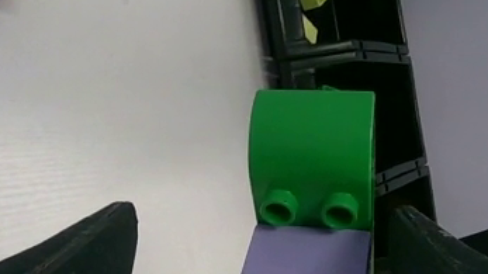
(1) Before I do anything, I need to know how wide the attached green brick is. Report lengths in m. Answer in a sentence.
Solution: The attached green brick has a width of 0.031 meters.
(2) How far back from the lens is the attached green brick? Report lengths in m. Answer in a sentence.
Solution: The attached green brick is at a depth of 0.136 meters.
